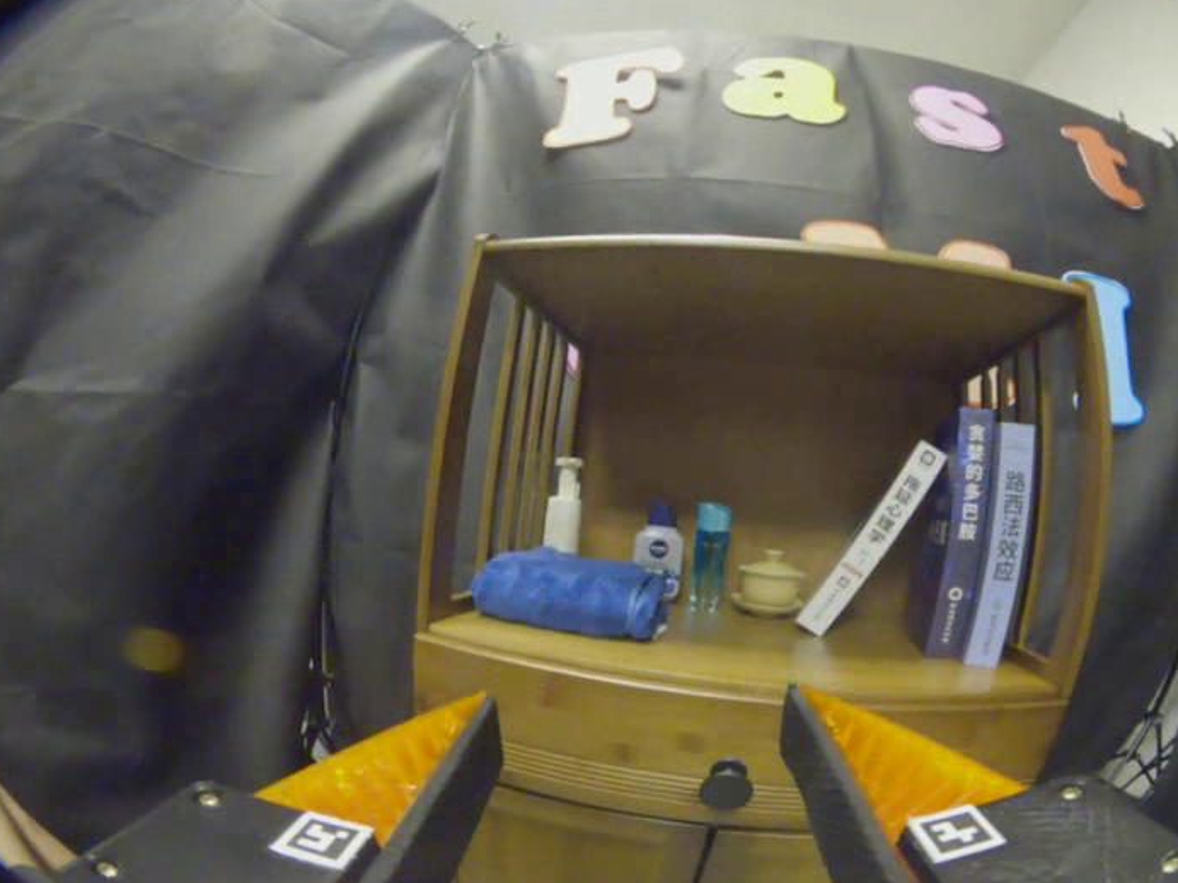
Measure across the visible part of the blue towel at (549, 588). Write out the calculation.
Actual span ≈ 17.3 cm
Edges: (478, 576), (665, 608)
Span in the image = sqrt((665 - 478)^2 + (608 - 576)^2) = 190 px
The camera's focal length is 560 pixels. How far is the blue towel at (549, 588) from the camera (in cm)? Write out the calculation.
Distance from the camera = focal length * actual span / span in the image = 560 * 17.3 / 190 = 51.0 cm
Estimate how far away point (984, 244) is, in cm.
72.3
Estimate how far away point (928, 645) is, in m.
0.477
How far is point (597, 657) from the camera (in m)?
0.428
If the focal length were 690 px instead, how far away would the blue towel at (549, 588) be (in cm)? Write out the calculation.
Distance from the camera = focal length * actual span / span in the image = 690 * 17.3 / 190 = 62.8 cm
